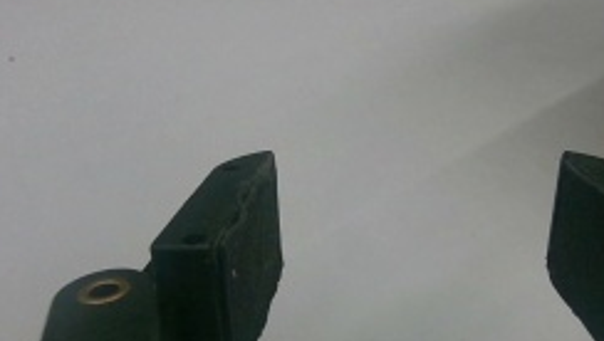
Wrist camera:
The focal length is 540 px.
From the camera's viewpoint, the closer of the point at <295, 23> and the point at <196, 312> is the point at <196, 312>.
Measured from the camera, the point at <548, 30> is 292 millimetres away.
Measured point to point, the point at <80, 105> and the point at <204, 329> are 191 millimetres apart.
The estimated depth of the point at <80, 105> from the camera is 245 millimetres.
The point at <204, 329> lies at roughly 78 millimetres from the camera.
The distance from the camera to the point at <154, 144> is 225 millimetres.
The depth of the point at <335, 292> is 169 millimetres.
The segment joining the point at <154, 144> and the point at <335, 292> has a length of 100 millimetres.
